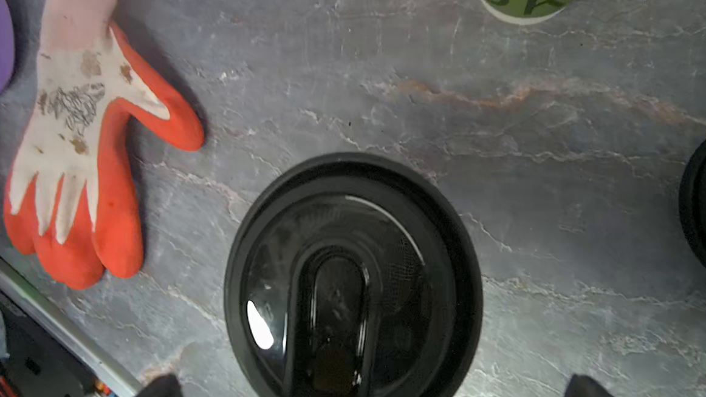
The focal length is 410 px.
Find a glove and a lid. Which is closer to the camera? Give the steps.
Glove: at (70, 198), depth ≈ 27.2 cm
Lid: at (354, 281), depth ≈ 12.1 cm
Compare the depths: 12.1 < 27.2
Closer: lid
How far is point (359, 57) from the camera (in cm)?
26.1
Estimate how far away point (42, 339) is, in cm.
28.4
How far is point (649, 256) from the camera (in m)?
0.215
